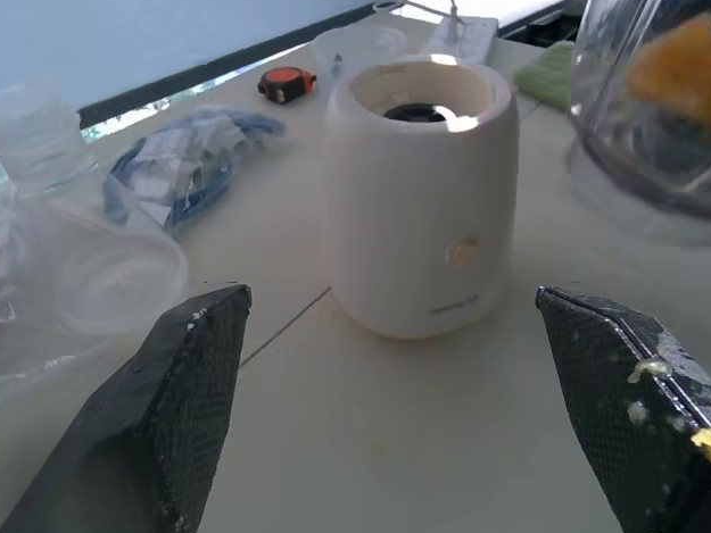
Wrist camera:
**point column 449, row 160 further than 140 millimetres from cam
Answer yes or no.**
yes

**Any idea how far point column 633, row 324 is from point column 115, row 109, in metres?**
It comes to 0.765 metres.

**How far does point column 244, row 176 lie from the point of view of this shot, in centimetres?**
46.5 centimetres, roughly.

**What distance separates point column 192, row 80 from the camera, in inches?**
28.0 inches, roughly.

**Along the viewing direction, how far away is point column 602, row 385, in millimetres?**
About 74 millimetres.

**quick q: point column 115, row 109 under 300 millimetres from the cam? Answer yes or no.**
no

